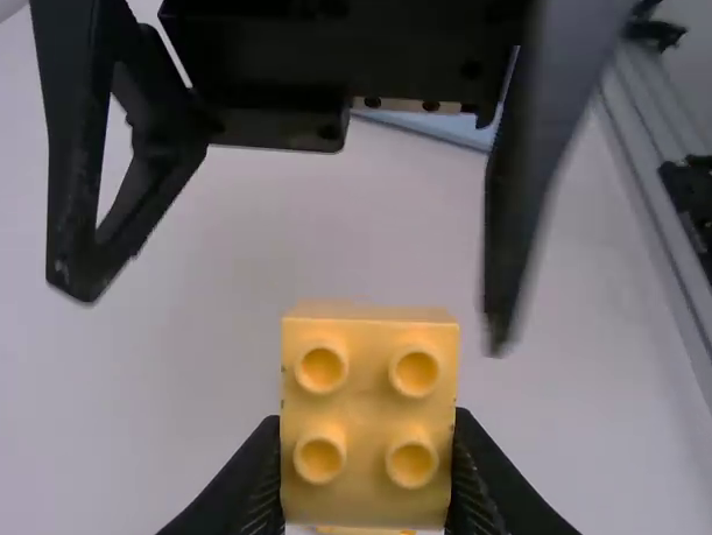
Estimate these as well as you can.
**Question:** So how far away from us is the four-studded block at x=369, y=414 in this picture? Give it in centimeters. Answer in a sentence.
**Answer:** Its depth is about 8.4 cm.

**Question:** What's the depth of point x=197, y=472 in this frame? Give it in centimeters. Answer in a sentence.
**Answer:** It's about 24.4 cm away.

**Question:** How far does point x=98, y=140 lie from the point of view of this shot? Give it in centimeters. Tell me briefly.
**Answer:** Approximately 10.4 cm.

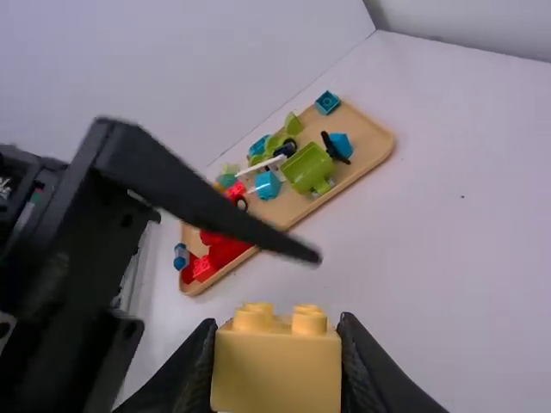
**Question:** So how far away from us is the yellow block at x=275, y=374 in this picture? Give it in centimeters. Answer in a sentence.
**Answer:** Its depth is about 8.3 cm.

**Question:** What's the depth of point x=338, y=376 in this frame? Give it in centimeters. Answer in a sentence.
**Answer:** It's about 8.2 cm away.

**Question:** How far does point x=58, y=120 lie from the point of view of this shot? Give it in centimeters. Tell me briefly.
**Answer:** Approximately 67.0 cm.

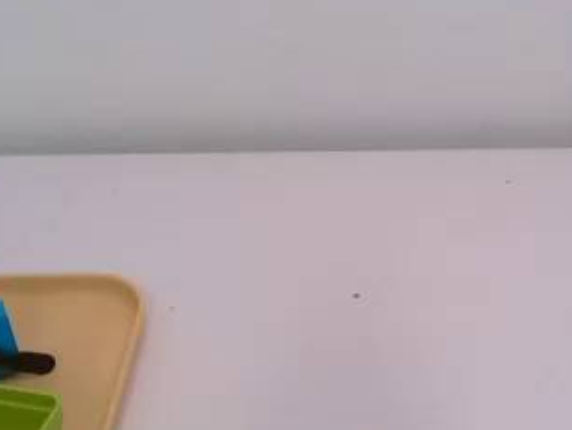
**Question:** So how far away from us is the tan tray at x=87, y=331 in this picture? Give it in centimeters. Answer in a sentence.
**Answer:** Its depth is about 39.6 cm.

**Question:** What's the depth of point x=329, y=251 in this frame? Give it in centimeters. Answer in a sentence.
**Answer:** It's about 45.4 cm away.

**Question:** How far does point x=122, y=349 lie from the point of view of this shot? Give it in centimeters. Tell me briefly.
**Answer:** Approximately 37.9 cm.

